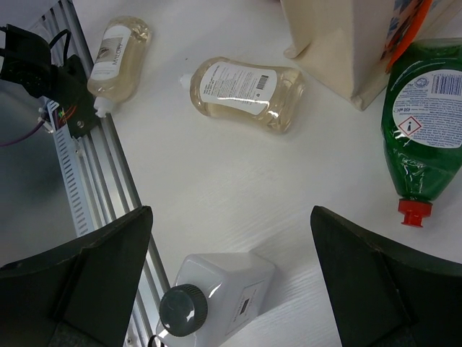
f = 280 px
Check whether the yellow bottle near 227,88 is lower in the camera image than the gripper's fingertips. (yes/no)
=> No
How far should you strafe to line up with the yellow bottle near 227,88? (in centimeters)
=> 0.7 cm to the left
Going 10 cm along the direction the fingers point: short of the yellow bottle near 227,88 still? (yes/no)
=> Yes
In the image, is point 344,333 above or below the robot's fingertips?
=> Below
